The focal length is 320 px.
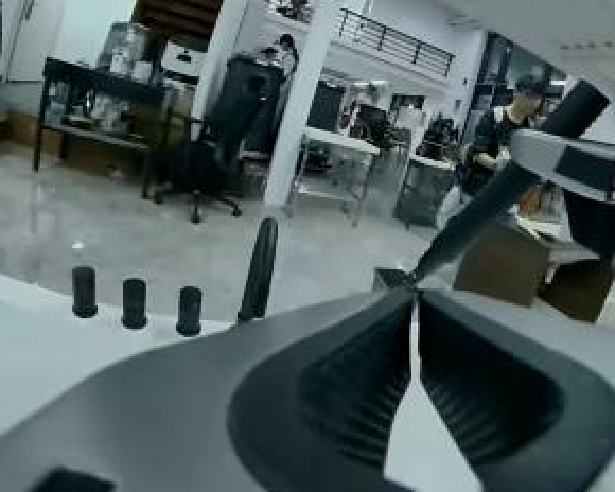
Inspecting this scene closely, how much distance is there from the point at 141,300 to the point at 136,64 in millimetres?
3463

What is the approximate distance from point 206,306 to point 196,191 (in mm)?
1188

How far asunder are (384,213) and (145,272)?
109.31 inches

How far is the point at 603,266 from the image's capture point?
1.387 m

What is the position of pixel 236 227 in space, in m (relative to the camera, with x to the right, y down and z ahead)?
(-0.547, -0.128, 2.611)

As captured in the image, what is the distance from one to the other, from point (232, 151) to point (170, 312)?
1317 mm

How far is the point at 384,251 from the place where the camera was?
284.4 cm

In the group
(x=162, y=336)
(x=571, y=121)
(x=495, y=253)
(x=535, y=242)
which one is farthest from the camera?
(x=495, y=253)

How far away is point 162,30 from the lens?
4.063 metres

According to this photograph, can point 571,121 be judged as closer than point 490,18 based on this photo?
Yes

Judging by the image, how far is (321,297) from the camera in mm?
2027

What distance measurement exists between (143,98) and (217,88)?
1152mm

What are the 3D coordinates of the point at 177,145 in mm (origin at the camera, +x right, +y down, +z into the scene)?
(-1258, -869, 2989)

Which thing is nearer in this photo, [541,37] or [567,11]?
[567,11]

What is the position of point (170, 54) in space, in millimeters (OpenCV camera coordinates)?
(-1719, -2051, 3330)

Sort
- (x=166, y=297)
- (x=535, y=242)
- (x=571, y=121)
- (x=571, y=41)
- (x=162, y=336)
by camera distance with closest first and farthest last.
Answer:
(x=571, y=121), (x=162, y=336), (x=535, y=242), (x=166, y=297), (x=571, y=41)

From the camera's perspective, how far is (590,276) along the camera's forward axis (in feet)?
4.834

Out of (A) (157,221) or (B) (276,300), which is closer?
(B) (276,300)

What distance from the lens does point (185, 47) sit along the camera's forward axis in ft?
10.893

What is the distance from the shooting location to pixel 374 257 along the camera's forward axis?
2.696 m

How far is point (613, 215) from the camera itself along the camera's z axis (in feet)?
0.477

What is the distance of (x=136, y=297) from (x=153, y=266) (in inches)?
54.52

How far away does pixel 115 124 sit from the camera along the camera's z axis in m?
2.830
